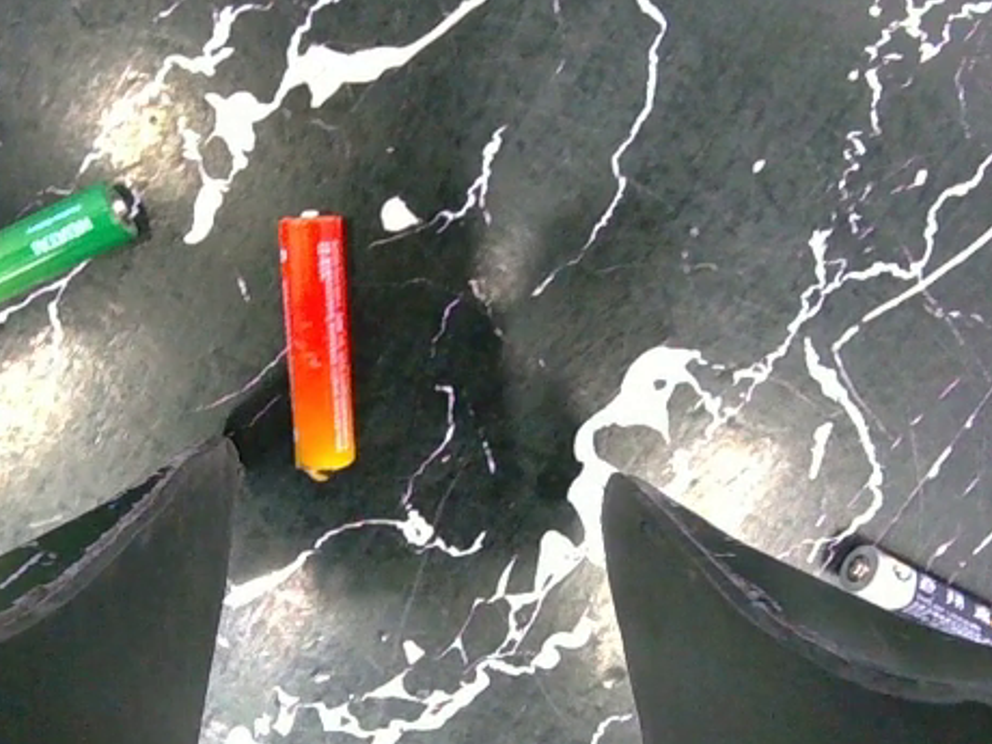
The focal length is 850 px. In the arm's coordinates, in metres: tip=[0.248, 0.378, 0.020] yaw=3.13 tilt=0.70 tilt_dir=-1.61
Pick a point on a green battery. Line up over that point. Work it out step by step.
Green battery: pixel (31, 253)
Going straight down, the gripper lands at: (414, 489)
Gap right in the picture: about -0.062 m
Gap up in the picture: about 0.044 m
Picture right, in the arm's axes = (cos(yaw), sin(yaw)) = (cos(3.13), sin(3.13)) = (-1.000, 0.012)
Picture up, in the arm's axes = (-sin(yaw), cos(yaw)) = (-0.012, -1.000)
Move = gap right * picture right + gap up * picture up = -0.062 * (-1.000, 0.012) + 0.044 * (-0.012, -1.000) = (0.061, -0.045) m
Target = tip + move = (0.248, 0.378) + (0.061, -0.045) = (0.309, 0.333) m
Length of the move = sqrt(0.061^2 + (-0.045)^2) = 0.076 m
Lined up to begin with (within 0.02 m)? 0.076 >= 0.02, so no
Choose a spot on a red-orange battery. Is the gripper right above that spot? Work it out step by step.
Red-orange battery: pixel (313, 238)
Going straight down, the gripper lands at: (414, 489)
Gap right in the picture: about -0.017 m
Gap up in the picture: about 0.046 m
Picture right, in the arm's axes = (cos(yaw), sin(yaw)) = (cos(3.13), sin(3.13)) = (-1.000, 0.012)
Picture up, in the arm's axes = (-sin(yaw), cos(yaw)) = (-0.012, -1.000)
Move = gap right * picture right + gap up * picture up = -0.017 * (-1.000, 0.012) + 0.046 * (-0.012, -1.000) = (0.016, -0.046) m
Target = tip + move = (0.248, 0.378) + (0.016, -0.046) = (0.264, 0.332) m
Length of the move = sqrt(0.016^2 + (-0.046)^2) = 0.049 m
Lined up (within 0.02 m)? 0.049 >= 0.02, so no
